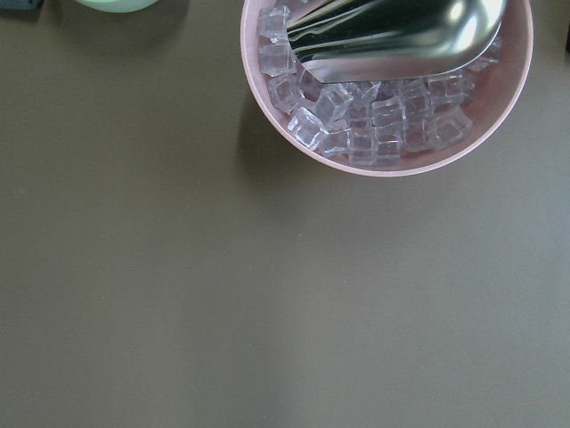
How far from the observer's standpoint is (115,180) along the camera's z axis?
1.265ft

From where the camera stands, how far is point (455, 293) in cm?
36.7

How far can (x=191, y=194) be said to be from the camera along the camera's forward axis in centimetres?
38.2

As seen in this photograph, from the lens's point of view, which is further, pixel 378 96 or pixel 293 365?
pixel 293 365

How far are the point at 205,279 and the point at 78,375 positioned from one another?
0.482 feet

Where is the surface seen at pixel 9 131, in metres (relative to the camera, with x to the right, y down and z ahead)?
(-0.265, -0.078, 0.392)

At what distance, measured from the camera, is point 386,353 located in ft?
1.21

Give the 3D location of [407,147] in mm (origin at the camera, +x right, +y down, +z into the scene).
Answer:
(94, -50, 318)

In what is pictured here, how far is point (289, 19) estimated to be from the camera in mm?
307

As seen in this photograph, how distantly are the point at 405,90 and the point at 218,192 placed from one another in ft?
0.60

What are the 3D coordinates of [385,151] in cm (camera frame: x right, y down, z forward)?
(7.8, -4.8, 32.2)

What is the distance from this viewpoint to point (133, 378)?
0.38 metres

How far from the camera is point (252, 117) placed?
38.2cm

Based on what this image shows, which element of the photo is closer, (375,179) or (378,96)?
(378,96)

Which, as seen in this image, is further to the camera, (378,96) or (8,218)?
(8,218)

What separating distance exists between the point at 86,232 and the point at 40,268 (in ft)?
0.18

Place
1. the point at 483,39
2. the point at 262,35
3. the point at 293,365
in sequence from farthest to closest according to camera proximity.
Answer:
the point at 293,365 > the point at 262,35 > the point at 483,39

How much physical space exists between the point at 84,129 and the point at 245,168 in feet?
0.52

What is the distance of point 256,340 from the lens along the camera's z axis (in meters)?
0.37

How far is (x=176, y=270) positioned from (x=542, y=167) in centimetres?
34.4

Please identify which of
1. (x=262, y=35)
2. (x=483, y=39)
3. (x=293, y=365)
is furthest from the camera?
(x=293, y=365)

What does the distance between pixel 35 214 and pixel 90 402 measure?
18.2 centimetres

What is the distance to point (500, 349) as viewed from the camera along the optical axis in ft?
1.19
